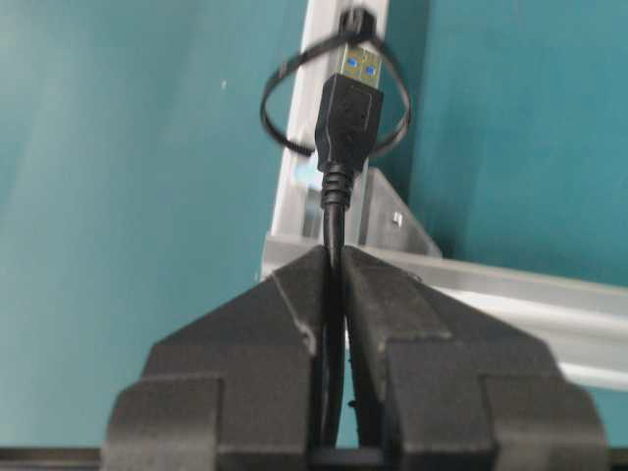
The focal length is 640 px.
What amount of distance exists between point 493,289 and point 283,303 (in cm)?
11.9

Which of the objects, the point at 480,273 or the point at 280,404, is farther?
the point at 480,273

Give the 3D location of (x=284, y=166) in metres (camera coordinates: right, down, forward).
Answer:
(-0.009, -0.027, 0.220)

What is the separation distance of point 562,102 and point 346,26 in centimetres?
15.4

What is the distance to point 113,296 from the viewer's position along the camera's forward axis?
23.3 cm

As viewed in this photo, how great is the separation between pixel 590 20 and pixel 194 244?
0.643ft

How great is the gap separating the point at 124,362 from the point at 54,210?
0.064 m

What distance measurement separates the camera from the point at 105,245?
23.8 centimetres

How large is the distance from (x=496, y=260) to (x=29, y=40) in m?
0.206

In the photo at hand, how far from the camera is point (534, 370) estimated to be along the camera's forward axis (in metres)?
0.083

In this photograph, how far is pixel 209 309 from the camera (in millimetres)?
234

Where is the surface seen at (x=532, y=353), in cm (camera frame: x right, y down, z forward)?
(3.1, 1.5, 8.8)

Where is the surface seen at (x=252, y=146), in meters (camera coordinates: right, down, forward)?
(-0.023, -0.038, 0.252)

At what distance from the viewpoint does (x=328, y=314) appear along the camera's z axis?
0.132 m

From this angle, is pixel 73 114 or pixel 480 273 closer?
pixel 480 273

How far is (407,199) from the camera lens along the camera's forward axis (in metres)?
0.250

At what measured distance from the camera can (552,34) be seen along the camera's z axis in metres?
0.275

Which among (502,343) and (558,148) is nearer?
(502,343)

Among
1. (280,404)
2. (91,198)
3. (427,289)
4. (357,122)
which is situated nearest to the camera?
(280,404)

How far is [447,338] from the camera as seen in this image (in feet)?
0.314

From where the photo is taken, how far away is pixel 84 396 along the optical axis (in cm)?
22.3

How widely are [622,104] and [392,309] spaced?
21.1cm

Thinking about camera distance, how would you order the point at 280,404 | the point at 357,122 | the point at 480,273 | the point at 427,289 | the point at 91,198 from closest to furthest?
the point at 280,404 → the point at 427,289 → the point at 357,122 → the point at 480,273 → the point at 91,198
